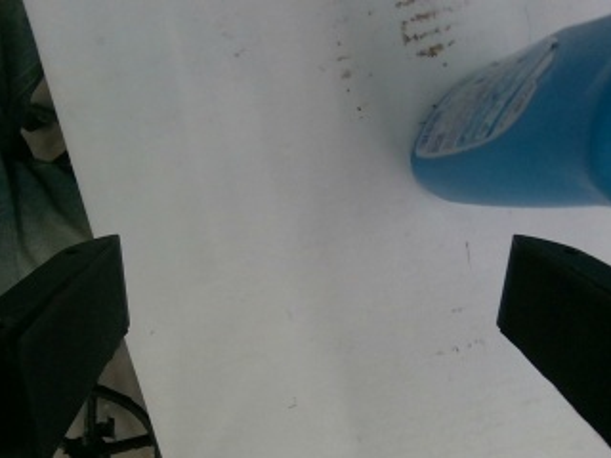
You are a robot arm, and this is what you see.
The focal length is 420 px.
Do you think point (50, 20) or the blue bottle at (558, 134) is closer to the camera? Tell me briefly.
Going with the blue bottle at (558, 134).
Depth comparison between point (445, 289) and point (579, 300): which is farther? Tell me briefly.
Point (445, 289) is deeper.
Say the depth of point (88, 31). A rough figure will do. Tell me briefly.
About 248 mm.
